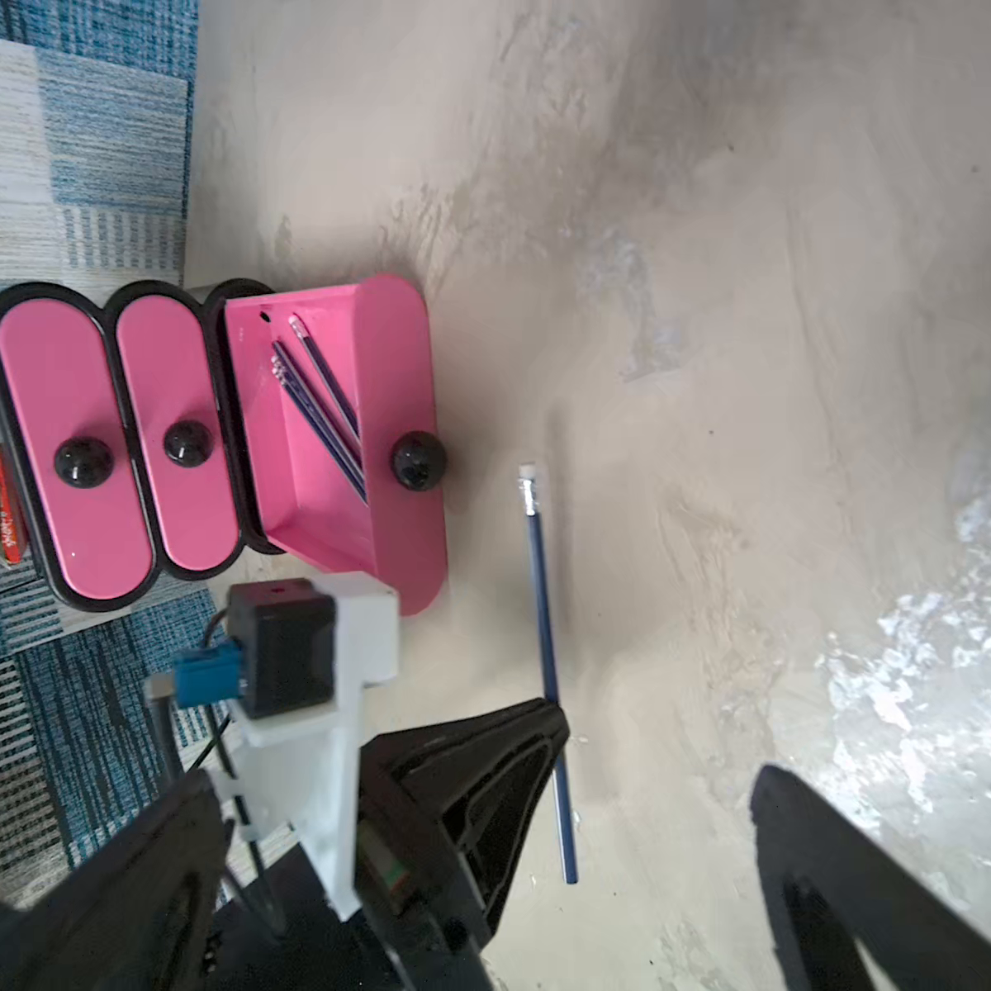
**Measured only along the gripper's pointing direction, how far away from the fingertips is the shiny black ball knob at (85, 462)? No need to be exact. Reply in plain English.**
The approach depth from the fingertips to the shiny black ball knob at (85, 462) is about 24 centimeters.

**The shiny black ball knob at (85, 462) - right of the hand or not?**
no

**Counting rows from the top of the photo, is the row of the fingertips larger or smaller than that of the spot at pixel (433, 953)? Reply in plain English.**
The row number is smaller for the fingertips.

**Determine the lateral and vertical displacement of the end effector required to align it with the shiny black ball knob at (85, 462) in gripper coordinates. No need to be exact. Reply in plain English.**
In gripper coordinates, pointing the fingers straight at the shiny black ball knob at (85, 462) calls for a shift of 24 centimeters to the left and 5 centimeters down.

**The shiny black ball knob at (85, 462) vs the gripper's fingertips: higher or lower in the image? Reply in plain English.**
The shiny black ball knob at (85, 462) is higher in the image.

